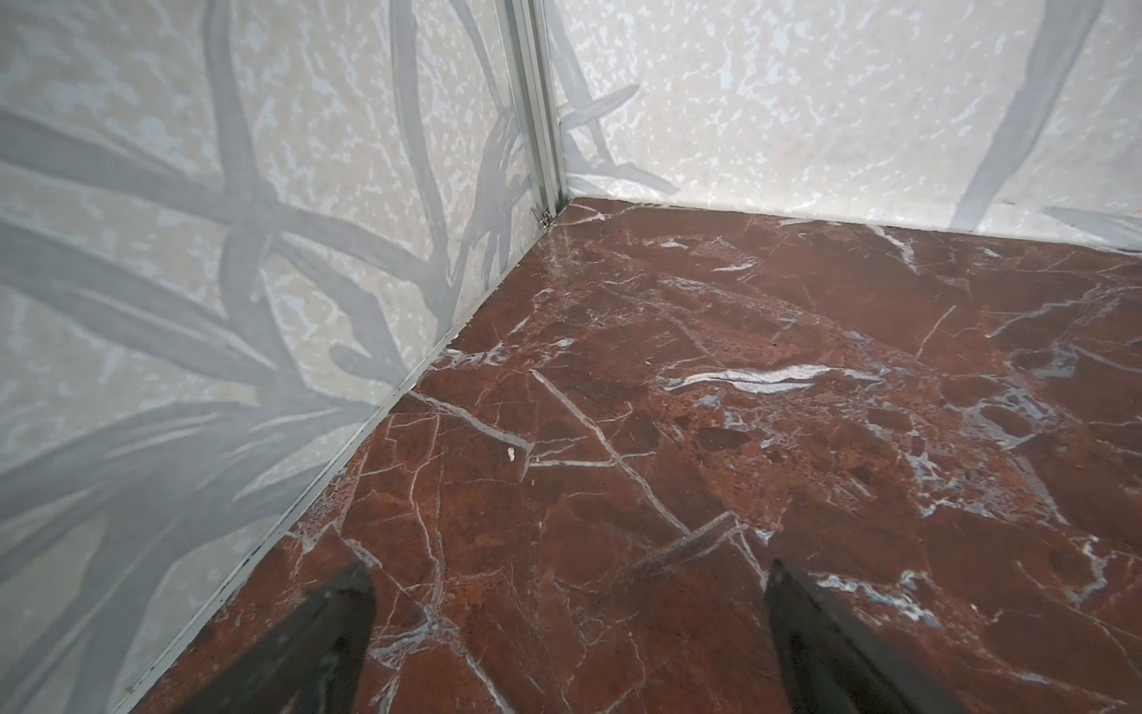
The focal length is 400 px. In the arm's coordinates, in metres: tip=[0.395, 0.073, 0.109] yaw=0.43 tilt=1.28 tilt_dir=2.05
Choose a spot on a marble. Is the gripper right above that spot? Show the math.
Marble: at (719, 392)
Going straight down, the gripper lands at: (601, 679)
Error right in the image ≈ 0.082 m
Error up in the image ≈ 0.129 m
Image right, in the arm's axes = (cos(yaw), sin(yaw)) = (cos(0.43), sin(0.43)) = (0.909, 0.417)
Image up, in the arm's axes = (-sin(yaw), cos(yaw)) = (-0.417, 0.909)
Move = error right · image right + error up · image up = 0.082 · (0.909, 0.417) + 0.129 · (-0.417, 0.909) = (0.021, 0.151) m
Goal = tip + move = (0.395, 0.073) + (0.021, 0.151) = (0.416, 0.224) m
Length of the move = √(0.021² + 0.151²) = 0.152 m
Lined up (within 0.02 m)? 0.152 ≥ 0.02, so no
